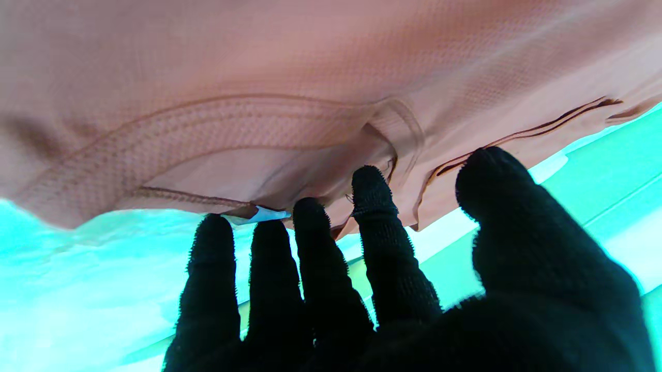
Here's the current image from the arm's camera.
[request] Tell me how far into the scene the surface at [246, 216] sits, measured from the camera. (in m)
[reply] 0.13 meters or so.
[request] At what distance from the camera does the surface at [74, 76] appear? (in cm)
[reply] The camera is 6 centimeters from the surface at [74, 76].
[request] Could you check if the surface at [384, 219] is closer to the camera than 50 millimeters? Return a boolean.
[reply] False
